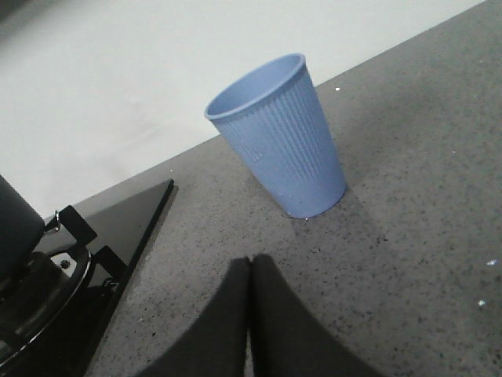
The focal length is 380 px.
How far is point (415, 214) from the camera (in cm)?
24.6
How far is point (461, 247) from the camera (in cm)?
21.0
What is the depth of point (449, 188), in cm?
24.9
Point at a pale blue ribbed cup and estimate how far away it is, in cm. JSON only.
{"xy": [269, 117], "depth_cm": 24.5}
